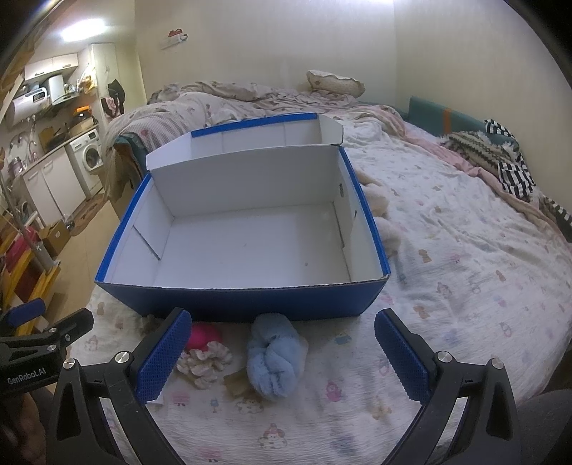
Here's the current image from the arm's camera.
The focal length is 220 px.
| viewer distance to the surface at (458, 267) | 29.5 centimeters |
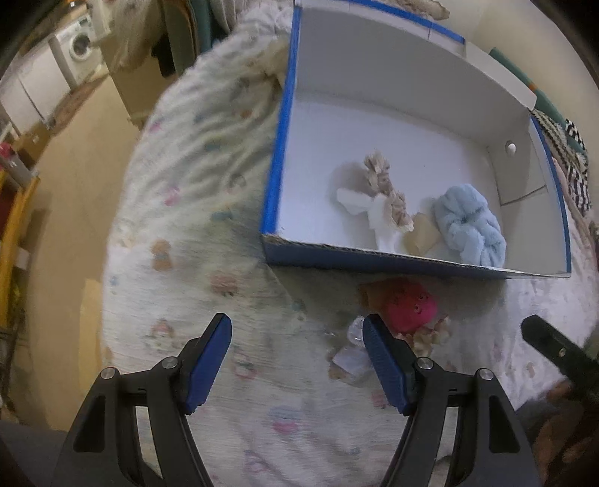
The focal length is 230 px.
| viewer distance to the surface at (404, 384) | 6.4 centimeters |
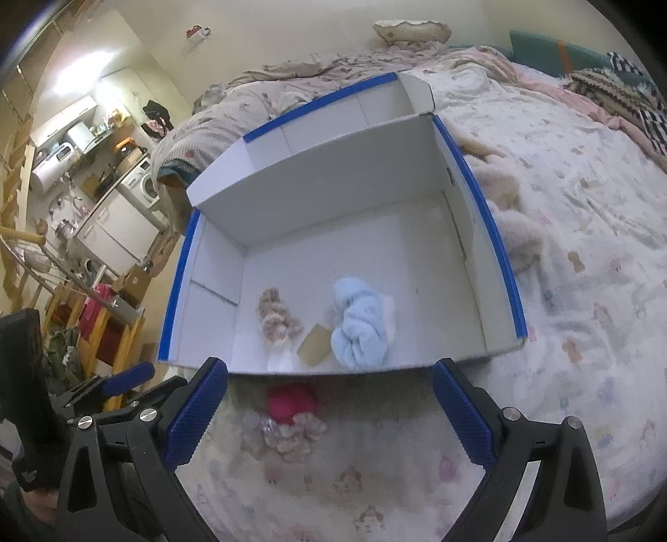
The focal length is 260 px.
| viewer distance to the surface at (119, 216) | 188.6 centimeters |
